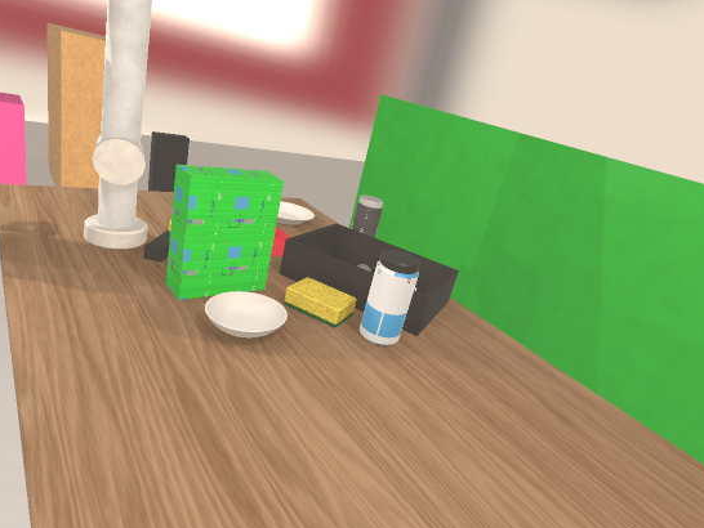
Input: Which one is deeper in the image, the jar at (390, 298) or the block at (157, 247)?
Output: The block is more distant.
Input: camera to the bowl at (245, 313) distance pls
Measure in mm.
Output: 736 millimetres.
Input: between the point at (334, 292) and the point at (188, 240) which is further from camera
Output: The point at (334, 292), I'd say.
